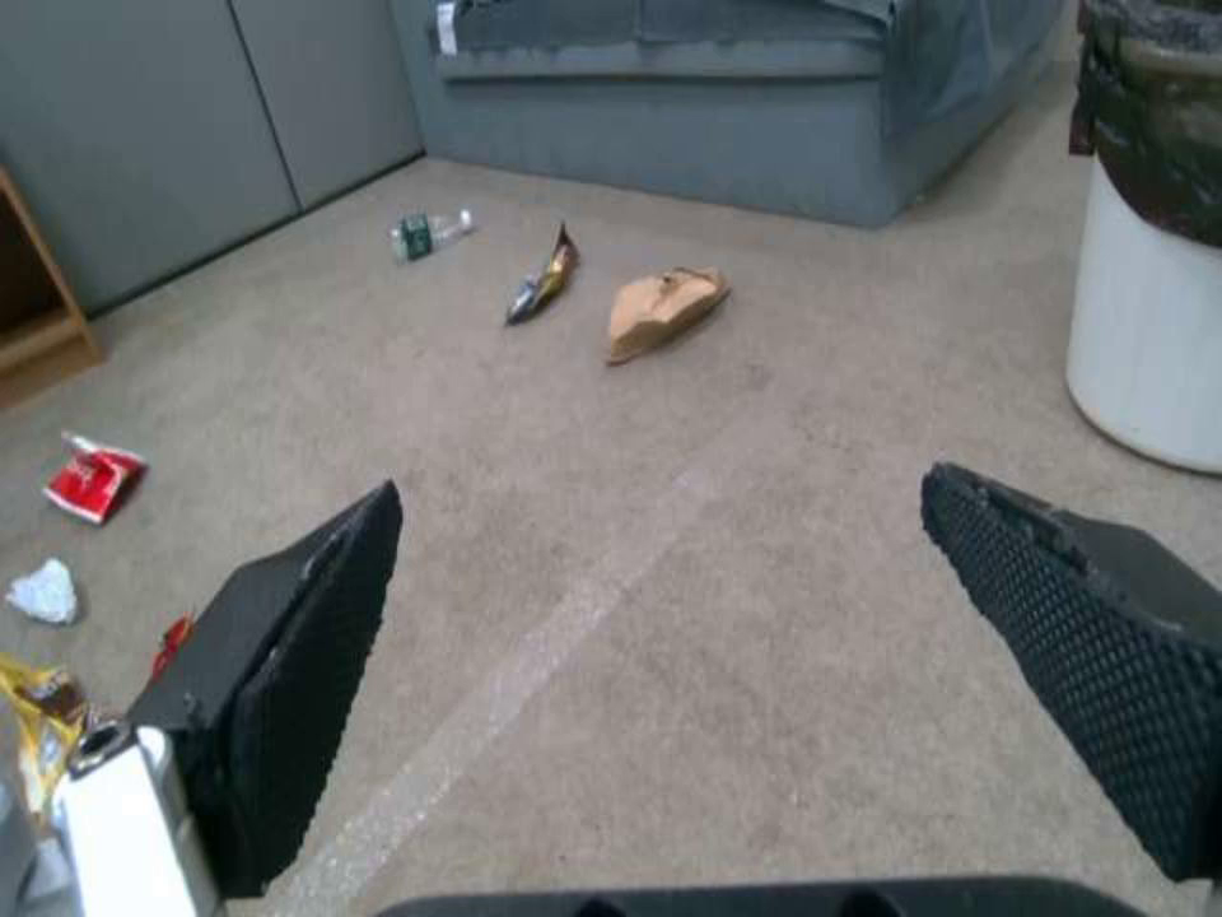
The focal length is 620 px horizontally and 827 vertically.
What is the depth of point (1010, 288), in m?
0.771
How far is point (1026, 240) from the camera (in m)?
0.850
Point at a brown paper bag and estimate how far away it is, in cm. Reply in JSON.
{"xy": [665, 308], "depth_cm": 79.5}
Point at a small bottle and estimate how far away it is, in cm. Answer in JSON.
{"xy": [430, 233], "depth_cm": 124.3}
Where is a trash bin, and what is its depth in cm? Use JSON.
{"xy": [1146, 293], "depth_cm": 49.0}
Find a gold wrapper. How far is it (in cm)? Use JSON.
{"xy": [545, 277], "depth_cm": 93.9}
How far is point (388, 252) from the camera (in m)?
1.267
